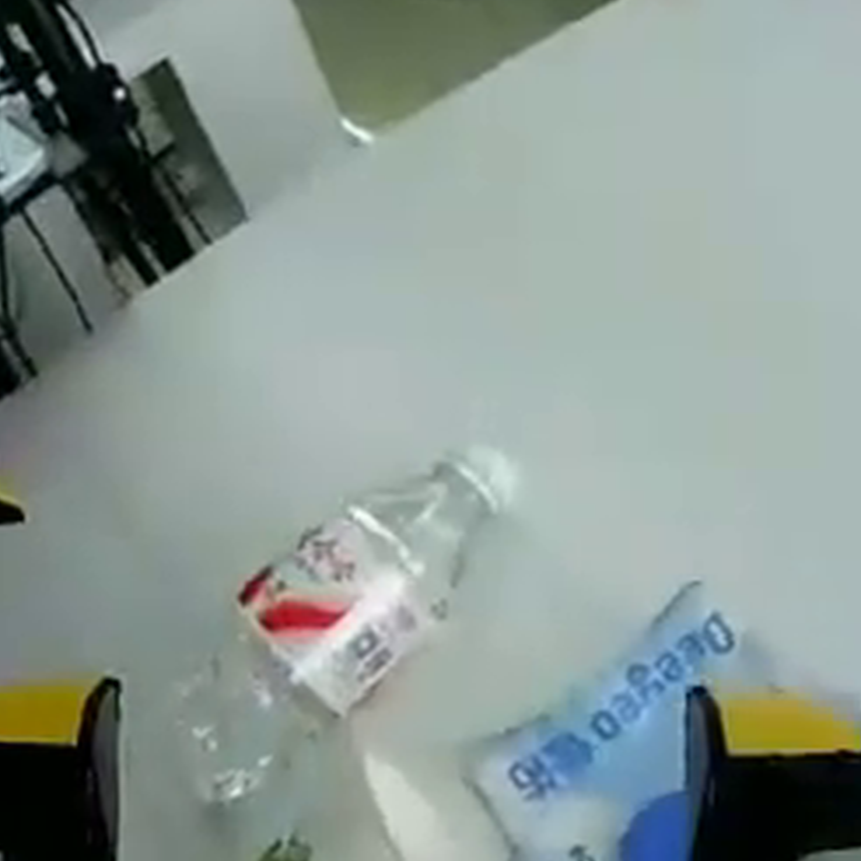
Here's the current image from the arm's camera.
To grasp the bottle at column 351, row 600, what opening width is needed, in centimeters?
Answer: 5.6
